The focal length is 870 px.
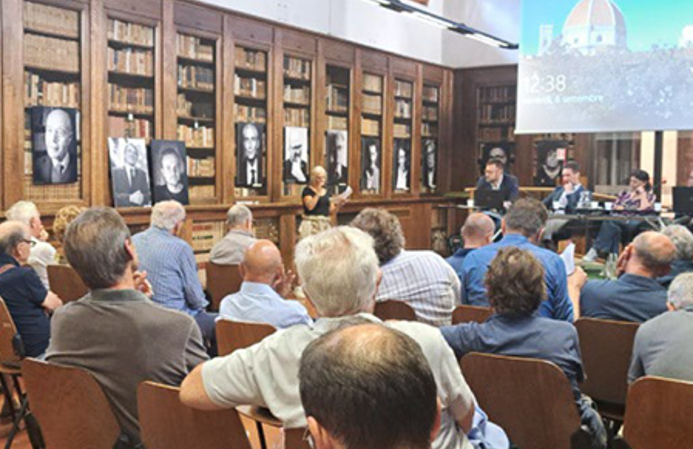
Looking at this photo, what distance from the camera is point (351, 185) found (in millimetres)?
12200

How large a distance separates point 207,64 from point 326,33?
2409mm

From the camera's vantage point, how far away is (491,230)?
5448 millimetres

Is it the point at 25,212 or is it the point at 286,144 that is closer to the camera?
the point at 25,212

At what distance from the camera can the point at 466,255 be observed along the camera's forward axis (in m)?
5.22

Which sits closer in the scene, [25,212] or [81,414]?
[81,414]

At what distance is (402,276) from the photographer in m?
4.37

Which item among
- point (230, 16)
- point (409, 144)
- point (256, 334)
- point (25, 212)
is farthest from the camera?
point (409, 144)

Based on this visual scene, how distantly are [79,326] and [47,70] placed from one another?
5.75 metres

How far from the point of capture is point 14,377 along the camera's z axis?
15.8ft

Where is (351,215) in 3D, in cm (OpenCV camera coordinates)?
(6, -13, 1248)

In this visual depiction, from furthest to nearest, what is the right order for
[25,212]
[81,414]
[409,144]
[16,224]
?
[409,144], [25,212], [16,224], [81,414]

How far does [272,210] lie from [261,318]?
6.87m

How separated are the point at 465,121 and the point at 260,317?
37.1 ft

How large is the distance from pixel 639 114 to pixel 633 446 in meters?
9.07

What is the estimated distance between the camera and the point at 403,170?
13499mm

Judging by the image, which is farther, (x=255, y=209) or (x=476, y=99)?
(x=476, y=99)

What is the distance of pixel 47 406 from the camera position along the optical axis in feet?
9.19

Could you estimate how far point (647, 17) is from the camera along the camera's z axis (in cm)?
1092

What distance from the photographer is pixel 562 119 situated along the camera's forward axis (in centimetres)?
1165

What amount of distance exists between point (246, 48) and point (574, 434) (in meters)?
8.25

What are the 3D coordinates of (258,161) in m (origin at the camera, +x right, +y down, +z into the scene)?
(-1.06, -0.76, 10.54)

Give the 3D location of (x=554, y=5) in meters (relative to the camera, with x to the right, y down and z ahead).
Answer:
(2.68, -2.81, 11.49)
